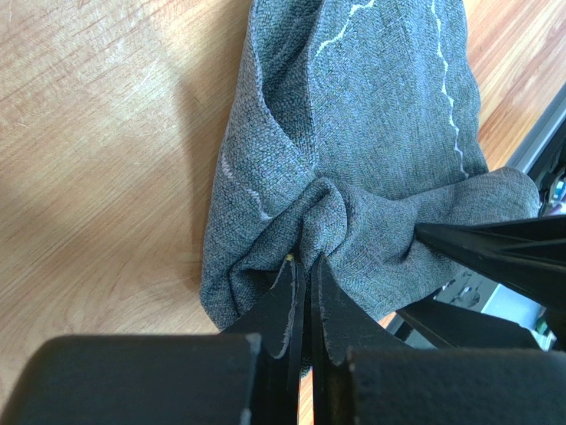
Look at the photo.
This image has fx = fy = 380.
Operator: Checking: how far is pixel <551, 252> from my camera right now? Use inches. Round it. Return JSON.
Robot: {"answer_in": 6}
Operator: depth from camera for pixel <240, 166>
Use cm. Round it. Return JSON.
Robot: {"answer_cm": 12}
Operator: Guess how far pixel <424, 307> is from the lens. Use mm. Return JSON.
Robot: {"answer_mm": 198}
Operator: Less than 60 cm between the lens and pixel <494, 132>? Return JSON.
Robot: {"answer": true}
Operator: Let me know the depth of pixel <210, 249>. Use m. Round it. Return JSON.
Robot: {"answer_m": 0.13}
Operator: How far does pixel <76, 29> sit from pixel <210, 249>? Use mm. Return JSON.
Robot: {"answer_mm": 72}
